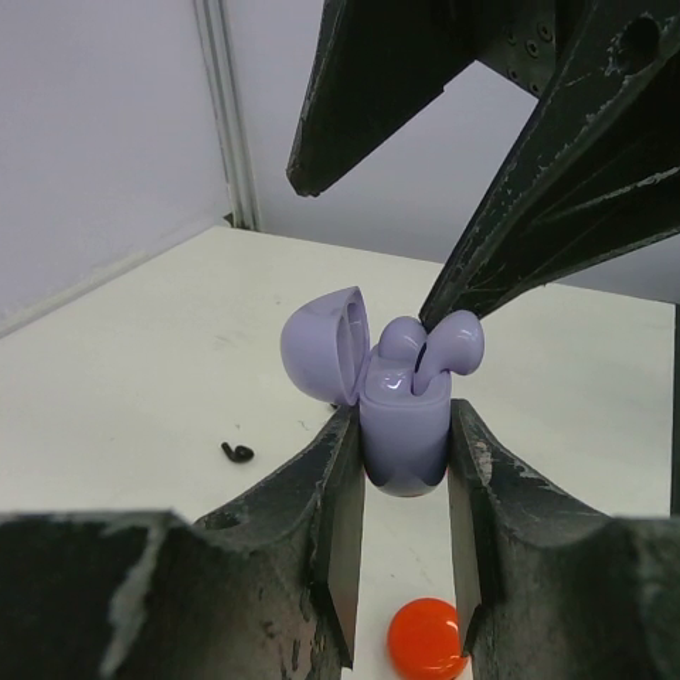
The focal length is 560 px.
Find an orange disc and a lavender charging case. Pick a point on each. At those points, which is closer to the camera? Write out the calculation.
Orange disc: pixel (424, 636), depth ≈ 31.5 cm
Lavender charging case: pixel (329, 361), depth ≈ 11.6 cm
Comparison: 11.6 < 31.5
Closer to the camera: lavender charging case
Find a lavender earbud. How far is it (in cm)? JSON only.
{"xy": [455, 346], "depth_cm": 12.8}
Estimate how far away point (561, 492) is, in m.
0.087
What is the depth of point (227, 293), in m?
0.703
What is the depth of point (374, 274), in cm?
74.7
